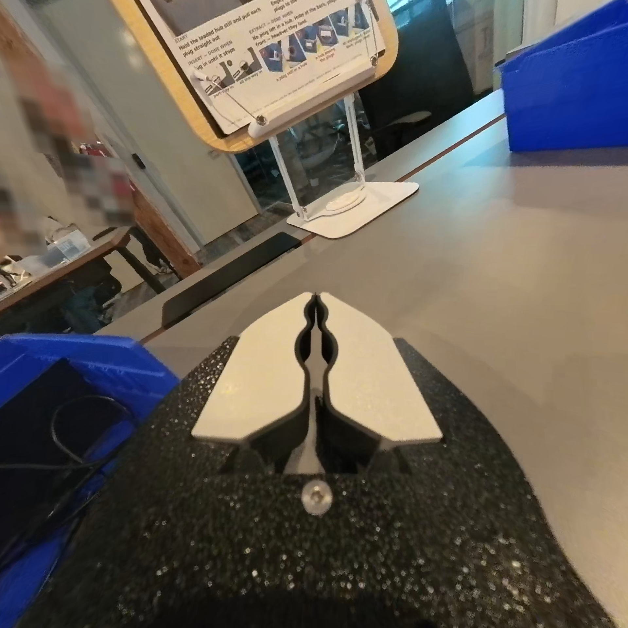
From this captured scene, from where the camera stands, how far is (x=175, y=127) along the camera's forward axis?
2.977 m

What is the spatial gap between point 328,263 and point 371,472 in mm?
300

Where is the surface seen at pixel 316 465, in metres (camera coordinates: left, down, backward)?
(-0.002, 0.091, -0.158)

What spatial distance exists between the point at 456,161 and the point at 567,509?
1.567ft

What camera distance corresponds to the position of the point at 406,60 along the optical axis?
1019mm

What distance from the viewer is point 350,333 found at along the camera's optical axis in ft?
0.323

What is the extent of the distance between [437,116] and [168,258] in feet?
7.011

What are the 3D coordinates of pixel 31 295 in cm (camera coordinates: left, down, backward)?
(140.5, -9.3, -130.9)

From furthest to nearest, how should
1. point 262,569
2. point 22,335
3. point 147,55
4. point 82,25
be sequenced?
point 82,25
point 147,55
point 22,335
point 262,569

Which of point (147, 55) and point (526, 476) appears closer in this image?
point (526, 476)

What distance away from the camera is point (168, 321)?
40.4 centimetres

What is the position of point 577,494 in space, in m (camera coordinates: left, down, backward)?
(-0.108, 0.074, -0.108)

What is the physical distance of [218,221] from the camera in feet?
11.720

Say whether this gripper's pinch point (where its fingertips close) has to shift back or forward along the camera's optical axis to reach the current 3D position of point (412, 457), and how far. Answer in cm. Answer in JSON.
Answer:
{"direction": "back", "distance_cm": 8.4}

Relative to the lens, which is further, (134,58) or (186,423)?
(134,58)

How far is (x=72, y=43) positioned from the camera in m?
2.419

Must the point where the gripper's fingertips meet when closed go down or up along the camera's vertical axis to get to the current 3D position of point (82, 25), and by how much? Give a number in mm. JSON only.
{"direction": "up", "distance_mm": 2629}

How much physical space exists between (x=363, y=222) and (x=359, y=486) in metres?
0.377

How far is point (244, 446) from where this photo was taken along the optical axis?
0.062m

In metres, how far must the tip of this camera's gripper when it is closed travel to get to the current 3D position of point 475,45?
4.533

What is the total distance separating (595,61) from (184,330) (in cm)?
53.0

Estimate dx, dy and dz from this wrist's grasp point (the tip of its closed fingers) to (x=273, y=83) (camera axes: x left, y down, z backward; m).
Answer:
(0.054, -0.295, -0.203)

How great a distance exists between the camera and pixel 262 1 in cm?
32.7

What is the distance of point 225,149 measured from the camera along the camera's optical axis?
13.59 inches

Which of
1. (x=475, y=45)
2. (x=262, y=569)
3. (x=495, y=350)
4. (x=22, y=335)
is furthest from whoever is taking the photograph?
(x=475, y=45)

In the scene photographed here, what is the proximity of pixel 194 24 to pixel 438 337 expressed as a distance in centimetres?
44.1

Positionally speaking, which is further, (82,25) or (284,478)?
(82,25)
